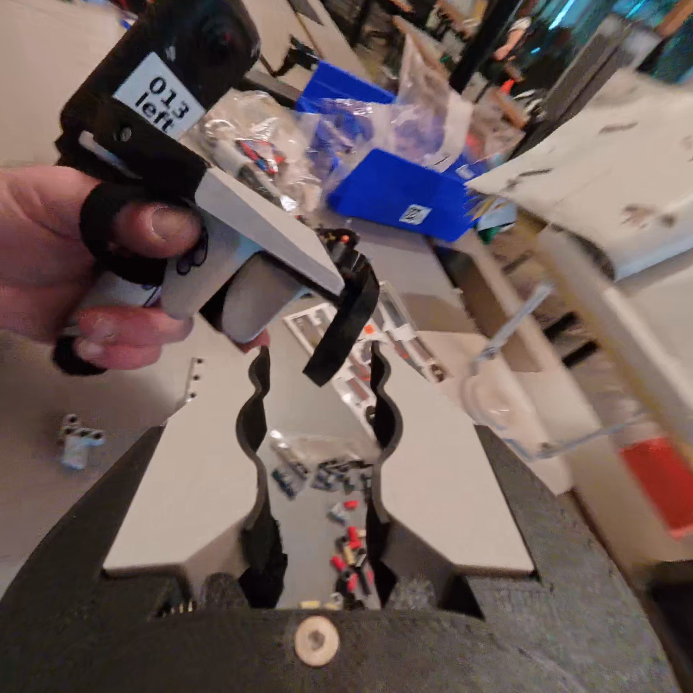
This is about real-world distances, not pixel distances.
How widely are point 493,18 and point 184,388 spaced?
1.097 meters

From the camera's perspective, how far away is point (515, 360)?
568 millimetres

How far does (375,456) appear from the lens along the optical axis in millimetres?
320

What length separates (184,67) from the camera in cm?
19.8

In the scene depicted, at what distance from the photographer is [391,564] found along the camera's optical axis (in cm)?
7.3

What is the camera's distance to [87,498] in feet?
0.219

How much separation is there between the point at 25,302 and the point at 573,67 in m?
1.001

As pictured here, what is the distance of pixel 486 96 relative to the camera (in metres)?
2.168

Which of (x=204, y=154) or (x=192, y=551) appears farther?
(x=204, y=154)

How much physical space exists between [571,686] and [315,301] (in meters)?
0.389

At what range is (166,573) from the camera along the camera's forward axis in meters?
0.056

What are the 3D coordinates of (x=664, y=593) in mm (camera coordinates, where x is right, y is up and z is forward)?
(335, -265, 395)

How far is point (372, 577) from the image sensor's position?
26.0cm

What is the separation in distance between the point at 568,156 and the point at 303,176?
30.3 cm

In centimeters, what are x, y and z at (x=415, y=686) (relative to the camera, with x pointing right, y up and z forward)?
(0.8, -4.2, 4.2)

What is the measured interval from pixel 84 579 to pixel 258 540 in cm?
2.9

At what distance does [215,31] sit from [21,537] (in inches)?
10.87

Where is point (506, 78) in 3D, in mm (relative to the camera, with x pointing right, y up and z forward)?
(1645, 2764, 4380)

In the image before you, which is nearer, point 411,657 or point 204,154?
point 411,657

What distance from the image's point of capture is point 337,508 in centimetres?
27.4
